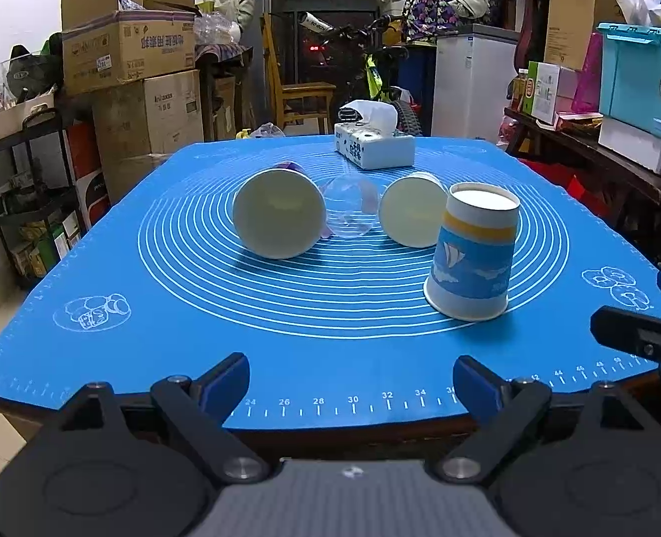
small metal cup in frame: N.
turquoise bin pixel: [647, 75]
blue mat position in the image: [203, 334]
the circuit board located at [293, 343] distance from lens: No circuit board in view.
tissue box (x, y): [375, 144]
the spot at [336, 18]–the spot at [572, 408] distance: 345.1 centimetres.
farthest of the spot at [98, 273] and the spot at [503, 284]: The spot at [98, 273].
